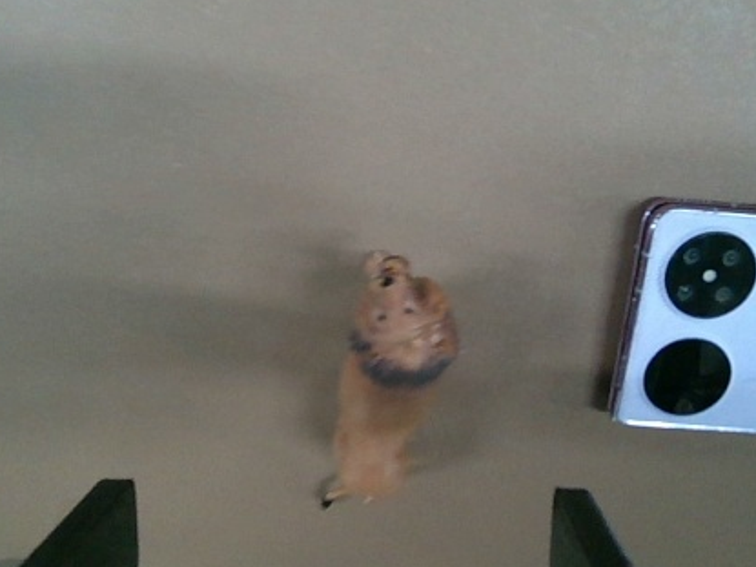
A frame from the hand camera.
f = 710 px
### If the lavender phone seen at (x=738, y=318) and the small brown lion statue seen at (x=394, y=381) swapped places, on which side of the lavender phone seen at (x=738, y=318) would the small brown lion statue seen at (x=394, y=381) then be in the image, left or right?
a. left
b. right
b

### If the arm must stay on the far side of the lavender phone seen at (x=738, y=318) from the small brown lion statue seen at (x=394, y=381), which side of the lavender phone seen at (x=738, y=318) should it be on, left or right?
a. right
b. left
a

